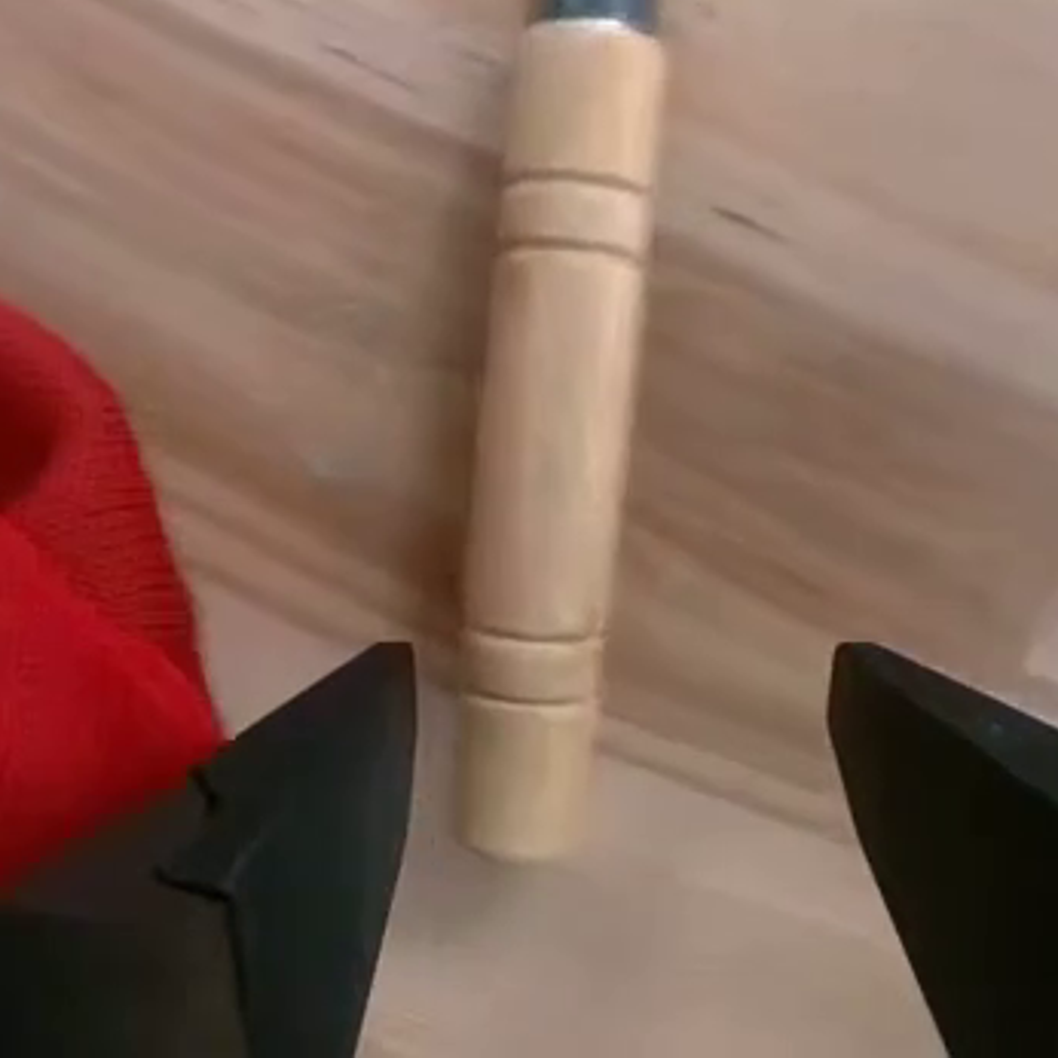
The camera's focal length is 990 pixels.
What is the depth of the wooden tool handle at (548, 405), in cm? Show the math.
Actual span: about 1.8 cm
Edges: (481, 399), (634, 414)
Apparent span = sqrt((634 - 481)^2 + (414 - 399)^2) = 154 px
Distance from the camera = focal length * actual span / apparent span = 990 * 1.8 / 154 = 11.6 cm
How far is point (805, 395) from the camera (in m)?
0.13
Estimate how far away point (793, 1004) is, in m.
0.14
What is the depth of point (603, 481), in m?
0.12
